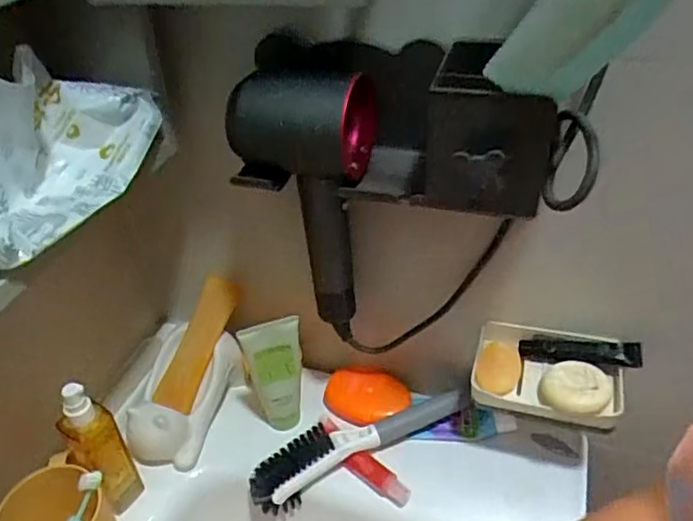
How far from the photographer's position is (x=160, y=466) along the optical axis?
600 mm

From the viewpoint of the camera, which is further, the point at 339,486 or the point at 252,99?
the point at 339,486

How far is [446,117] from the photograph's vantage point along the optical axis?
1.204 ft

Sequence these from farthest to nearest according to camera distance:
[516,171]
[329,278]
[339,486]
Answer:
[339,486] → [329,278] → [516,171]

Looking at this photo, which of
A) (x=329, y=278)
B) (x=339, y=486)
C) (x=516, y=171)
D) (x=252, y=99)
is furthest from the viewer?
(x=339, y=486)

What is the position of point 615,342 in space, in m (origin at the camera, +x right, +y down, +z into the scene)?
(0.235, 0.072, 0.531)

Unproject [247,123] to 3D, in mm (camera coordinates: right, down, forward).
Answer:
(-75, -104, 448)

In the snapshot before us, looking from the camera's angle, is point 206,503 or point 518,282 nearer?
point 518,282

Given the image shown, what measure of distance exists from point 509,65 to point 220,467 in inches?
18.83

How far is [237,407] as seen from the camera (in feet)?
2.152

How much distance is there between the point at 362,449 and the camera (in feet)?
1.920

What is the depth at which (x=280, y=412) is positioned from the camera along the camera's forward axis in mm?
610

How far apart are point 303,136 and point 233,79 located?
102 mm

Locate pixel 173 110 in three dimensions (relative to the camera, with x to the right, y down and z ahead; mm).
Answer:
(-160, -138, 539)

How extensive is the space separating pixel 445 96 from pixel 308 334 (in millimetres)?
373

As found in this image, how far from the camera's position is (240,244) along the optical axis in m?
0.644

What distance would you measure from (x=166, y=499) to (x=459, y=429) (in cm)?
31.2

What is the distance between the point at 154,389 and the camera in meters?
0.626

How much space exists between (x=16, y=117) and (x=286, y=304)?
34.3 centimetres

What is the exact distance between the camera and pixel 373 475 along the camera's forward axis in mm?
572

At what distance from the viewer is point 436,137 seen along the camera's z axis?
37.3 cm

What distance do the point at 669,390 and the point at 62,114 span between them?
56.5 cm
